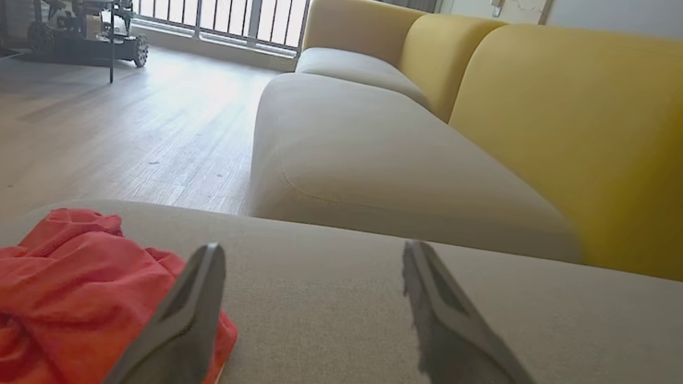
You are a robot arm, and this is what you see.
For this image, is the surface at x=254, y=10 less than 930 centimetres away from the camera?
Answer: yes
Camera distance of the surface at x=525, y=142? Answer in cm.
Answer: Roughly 115.2 centimetres from the viewpoint.
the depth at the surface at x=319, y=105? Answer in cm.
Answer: Looks like 118.4 centimetres.
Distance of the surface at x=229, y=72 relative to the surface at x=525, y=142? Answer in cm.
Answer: Best guess: 258.6 centimetres.
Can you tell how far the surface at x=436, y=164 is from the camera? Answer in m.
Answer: Somewhere near 0.909 metres.
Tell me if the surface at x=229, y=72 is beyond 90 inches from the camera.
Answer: yes
